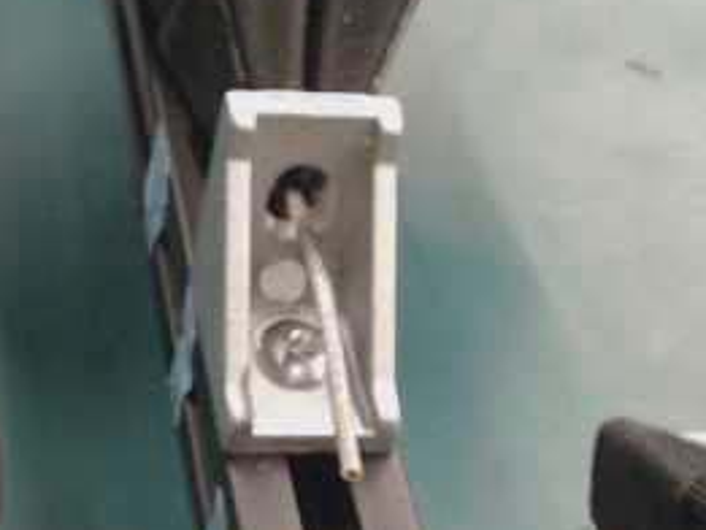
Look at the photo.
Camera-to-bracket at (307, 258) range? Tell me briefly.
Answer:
Roughly 19.4 cm.
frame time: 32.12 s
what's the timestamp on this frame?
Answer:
32.12 s
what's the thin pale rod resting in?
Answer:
It's resting in the open bracket, with one end sticking out past the bracket's lower edge.
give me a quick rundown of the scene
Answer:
A light grey bracket is mounted where dark slotted rails meet, with a shiny round screw head inside it and a thin pale rod lying across it. Bits of blue tape show along the left side of the rail. The background is a blurry teal and pale surface, and a dark object pokes in at the lower right.
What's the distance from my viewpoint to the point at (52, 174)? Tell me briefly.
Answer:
Maybe 26.7 cm.
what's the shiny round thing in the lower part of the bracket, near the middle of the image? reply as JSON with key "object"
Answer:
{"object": "screw head"}
